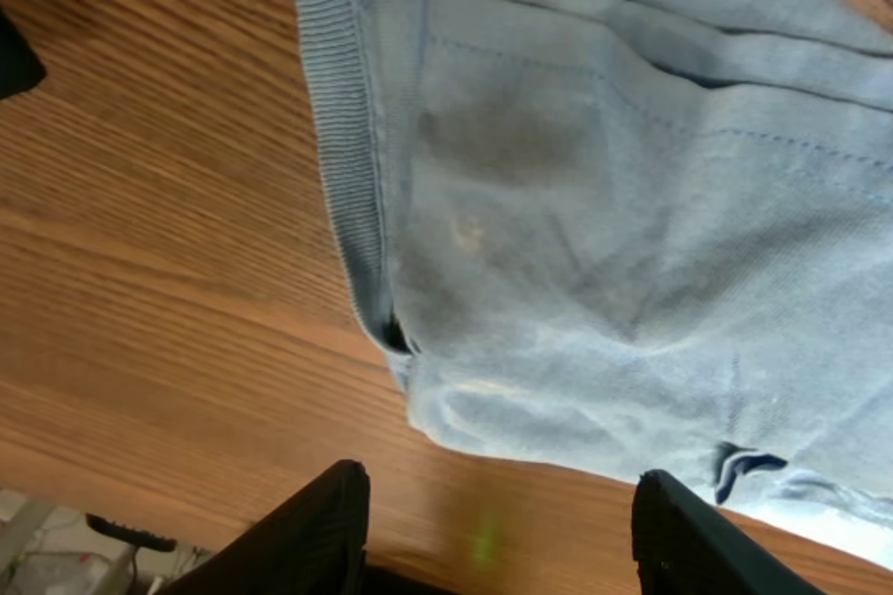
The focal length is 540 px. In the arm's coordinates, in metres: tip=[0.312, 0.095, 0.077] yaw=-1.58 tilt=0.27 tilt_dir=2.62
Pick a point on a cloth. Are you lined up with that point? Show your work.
Cloth: pixel (680, 204)
Going straight down, the gripper lands at: (539, 240)
Gap right in the picture: about 0.038 m
Gap up in the picture: about 0.014 m
Picture right, in the arm's axes = (cos(yaw), sin(yaw)) = (cos(-1.58), sin(-1.58)) = (-0.009, -1.000)
Picture up, in the arm's axes = (-sin(yaw), cos(yaw)) = (1.000, -0.009)
Move = gap right * picture right + gap up * picture up = 0.038 * (-0.009, -1.000) + 0.014 * (1.000, -0.009) = (0.014, -0.038) m
Target = tip + move = (0.312, 0.095) + (0.014, -0.038) = (0.326, 0.057) m
Distance to move = sqrt(0.014^2 + (-0.038)^2) = 0.040 m
Lined up (within 0.02 m)? 0.040 >= 0.02, so no
